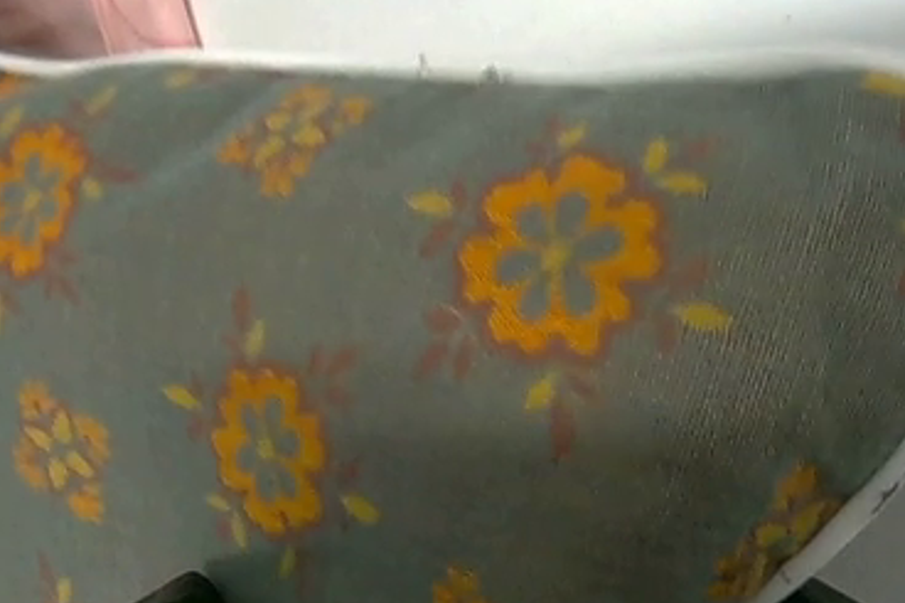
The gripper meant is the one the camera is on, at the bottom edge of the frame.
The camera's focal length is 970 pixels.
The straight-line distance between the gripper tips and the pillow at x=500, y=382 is 2.0 inches.
